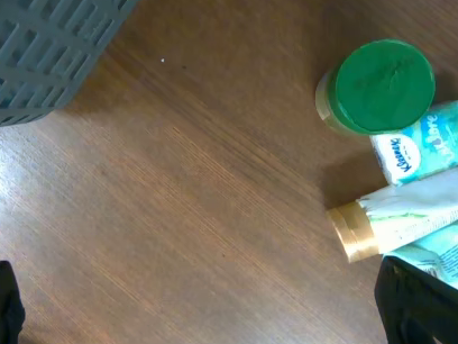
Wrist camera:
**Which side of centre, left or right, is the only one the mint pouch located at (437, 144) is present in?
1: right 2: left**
1: right

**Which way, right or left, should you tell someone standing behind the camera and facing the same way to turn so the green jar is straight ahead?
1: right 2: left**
1: right

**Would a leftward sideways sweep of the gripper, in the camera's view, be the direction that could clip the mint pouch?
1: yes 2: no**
2: no

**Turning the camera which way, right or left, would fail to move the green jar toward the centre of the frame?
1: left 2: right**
1: left

